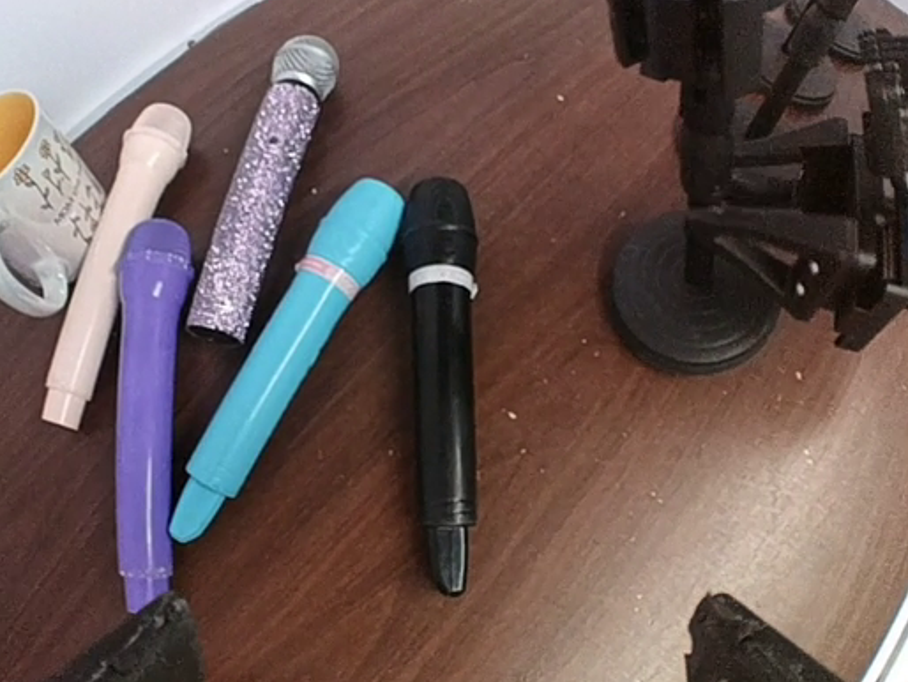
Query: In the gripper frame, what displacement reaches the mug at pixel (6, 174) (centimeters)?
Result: left 24.6 centimeters, up 5.7 centimeters, forward 21.1 centimeters
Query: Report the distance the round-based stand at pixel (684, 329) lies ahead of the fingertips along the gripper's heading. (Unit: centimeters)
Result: 24.0 centimeters
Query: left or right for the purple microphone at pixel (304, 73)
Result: left
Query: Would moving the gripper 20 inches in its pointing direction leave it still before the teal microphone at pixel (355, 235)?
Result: no
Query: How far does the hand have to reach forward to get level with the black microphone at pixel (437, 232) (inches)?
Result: 10.4 inches
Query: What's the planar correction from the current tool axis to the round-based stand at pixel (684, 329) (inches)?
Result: right 5.5 inches, down 2.0 inches
